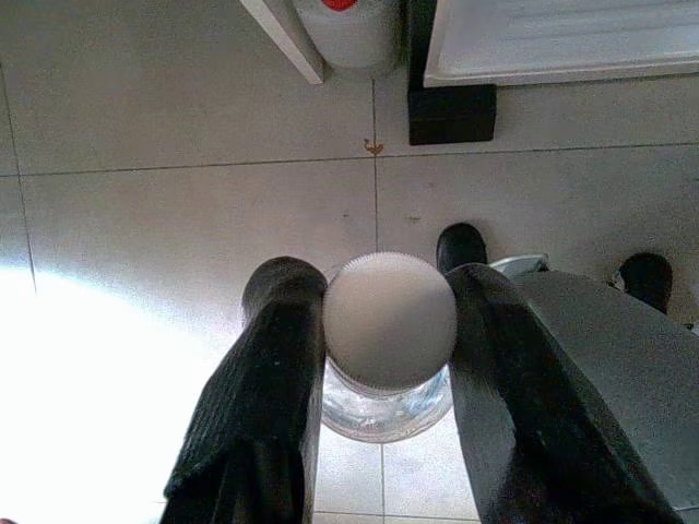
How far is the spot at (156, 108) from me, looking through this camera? approx. 0.650 metres
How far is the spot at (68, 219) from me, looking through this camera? approx. 0.701 metres
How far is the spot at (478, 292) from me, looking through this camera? approx. 0.083 metres
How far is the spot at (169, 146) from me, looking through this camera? approx. 0.657 metres
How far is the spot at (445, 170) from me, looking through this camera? approx. 0.610 metres
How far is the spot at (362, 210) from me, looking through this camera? approx. 0.633 metres
